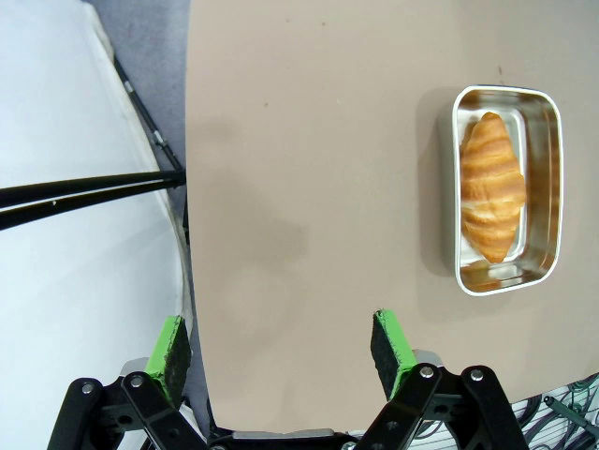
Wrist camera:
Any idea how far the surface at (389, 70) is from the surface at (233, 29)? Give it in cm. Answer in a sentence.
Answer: It's about 15.3 cm.
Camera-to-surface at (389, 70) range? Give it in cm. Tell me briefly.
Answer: Depth: 28.8 cm.
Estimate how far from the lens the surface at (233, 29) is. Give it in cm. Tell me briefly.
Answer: 28.0 cm from the camera.
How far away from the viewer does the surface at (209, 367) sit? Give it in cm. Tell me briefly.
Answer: Around 35.0 cm.
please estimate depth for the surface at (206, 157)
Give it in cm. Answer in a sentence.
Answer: It's 30.5 cm away.
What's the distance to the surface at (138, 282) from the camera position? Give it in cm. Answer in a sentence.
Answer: It's 84.0 cm away.
